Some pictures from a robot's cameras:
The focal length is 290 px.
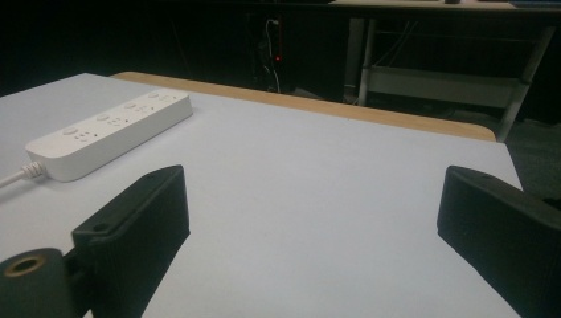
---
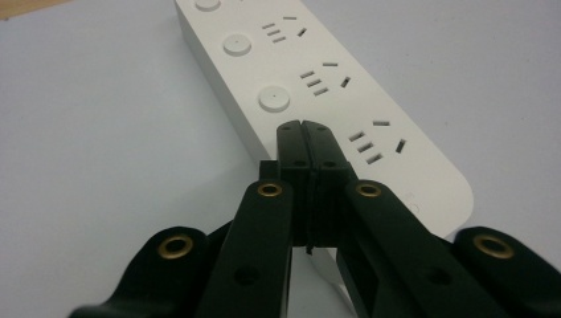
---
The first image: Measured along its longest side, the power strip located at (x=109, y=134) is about twenty centimetres.
